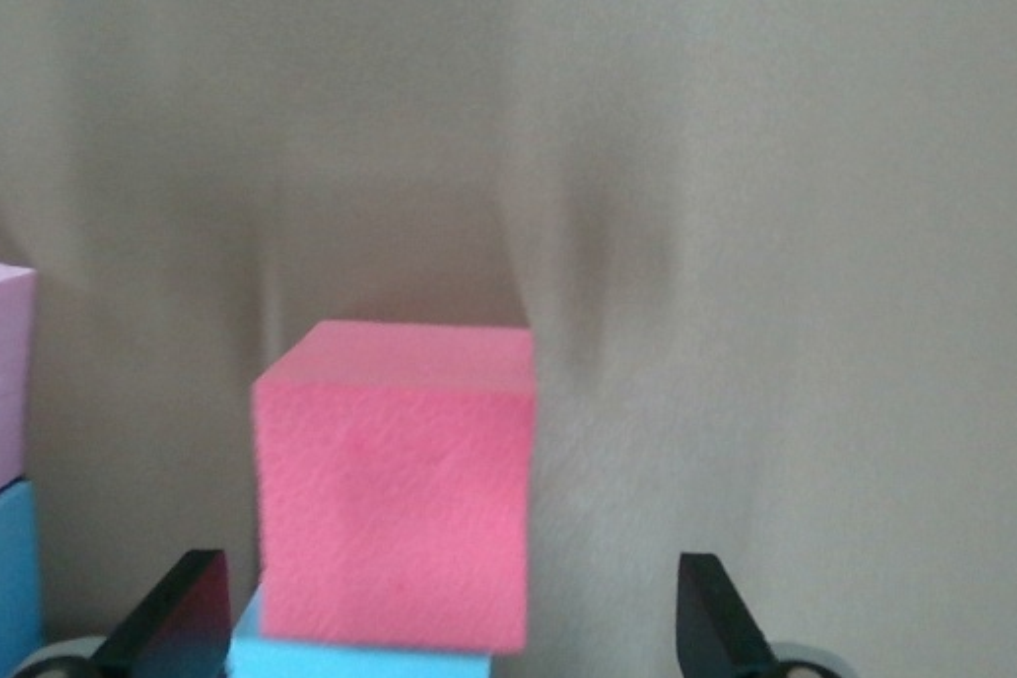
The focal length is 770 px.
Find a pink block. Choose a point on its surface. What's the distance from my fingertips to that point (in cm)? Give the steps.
Where the fingertips would meet: pixel (453, 596), depth ≈ 16.4 cm
Pink block: pixel (391, 426), depth ≈ 14.6 cm
Ahead = object depth - fingertip depth = 14.6 - 16.4 = -1.8 cm
Right of the fingertips ≈ -1.1 cm
Down from the fingertips ≈ -4.0 cm
Straight-line distance = sqrt(ahead^2 + right^2 + down^2) = sqrt((-1.8)^2 + (-1.1)^2 + (-4.0)^2) = 4.5 cm
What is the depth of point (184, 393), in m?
0.22
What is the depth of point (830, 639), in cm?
23.1
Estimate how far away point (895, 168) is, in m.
0.20
